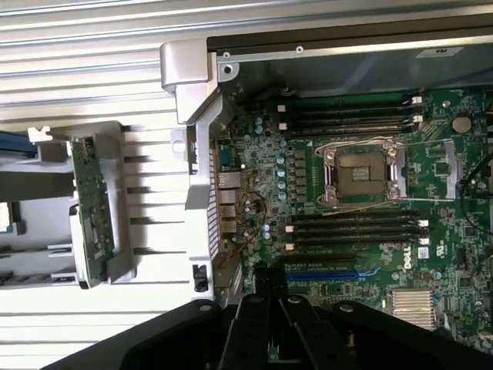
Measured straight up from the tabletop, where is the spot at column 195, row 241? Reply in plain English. Measured up from the tabletop, the spot at column 195, row 241 is at 165 mm.
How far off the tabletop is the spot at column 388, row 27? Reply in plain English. The spot at column 388, row 27 is 155 mm above the tabletop.
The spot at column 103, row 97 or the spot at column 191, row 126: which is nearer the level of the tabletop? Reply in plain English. Of the spot at column 103, row 97 and the spot at column 191, row 126, the spot at column 103, row 97 is lower.
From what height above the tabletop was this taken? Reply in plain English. The lens's height over the tabletop is 373 mm.
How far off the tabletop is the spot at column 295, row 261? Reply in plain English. Relative to the tabletop, the height of the spot at column 295, row 261 is 17 mm.
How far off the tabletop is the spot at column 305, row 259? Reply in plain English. The spot at column 305, row 259 is 16 mm above the tabletop.
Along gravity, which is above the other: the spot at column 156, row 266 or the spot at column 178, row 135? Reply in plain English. The one that's higher is the spot at column 178, row 135.
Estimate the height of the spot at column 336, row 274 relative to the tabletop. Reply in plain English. Relative to the tabletop, the height of the spot at column 336, row 274 is 19 mm.
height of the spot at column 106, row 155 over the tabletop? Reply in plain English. Relative to the tabletop, the height of the spot at column 106, row 155 is 20 mm.
